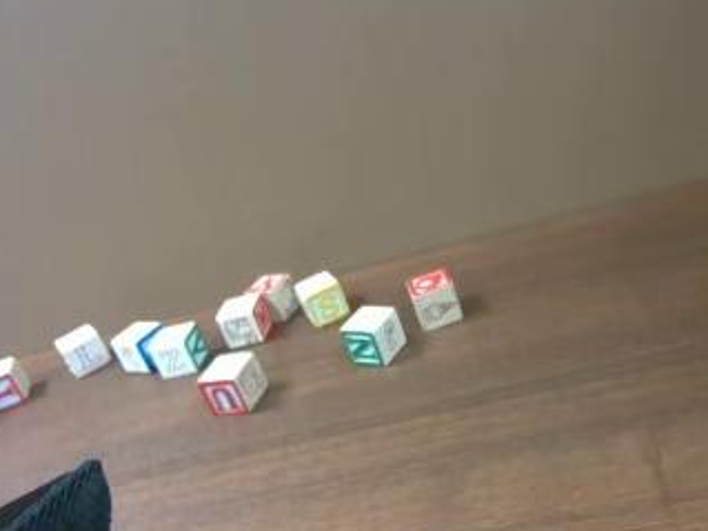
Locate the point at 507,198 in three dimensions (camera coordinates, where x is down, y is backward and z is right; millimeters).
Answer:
(-57, -607, 133)

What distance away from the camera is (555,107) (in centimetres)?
56.9

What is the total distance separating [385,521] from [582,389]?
0.13 metres

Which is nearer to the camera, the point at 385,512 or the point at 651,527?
the point at 651,527

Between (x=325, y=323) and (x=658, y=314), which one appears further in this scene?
(x=325, y=323)

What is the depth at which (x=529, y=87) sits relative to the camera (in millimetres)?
565

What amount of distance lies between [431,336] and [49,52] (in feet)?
1.24

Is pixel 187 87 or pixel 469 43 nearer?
pixel 469 43

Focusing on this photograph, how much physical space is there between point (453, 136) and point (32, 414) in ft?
1.31

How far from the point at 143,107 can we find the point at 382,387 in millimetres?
315

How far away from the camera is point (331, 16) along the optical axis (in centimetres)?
56.0

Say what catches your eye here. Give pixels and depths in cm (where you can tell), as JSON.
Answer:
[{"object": "wall", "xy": [464, 25], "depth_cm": 55.1}, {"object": "loose cubes", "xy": [200, 356]}]

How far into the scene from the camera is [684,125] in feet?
1.84

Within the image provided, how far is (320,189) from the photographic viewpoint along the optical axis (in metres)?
0.62

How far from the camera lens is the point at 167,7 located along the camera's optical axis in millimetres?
573

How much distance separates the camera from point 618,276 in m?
0.48

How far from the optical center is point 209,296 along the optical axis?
0.68 metres

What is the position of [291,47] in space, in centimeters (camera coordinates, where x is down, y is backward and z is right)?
(-17.1, -57.4, -4.7)
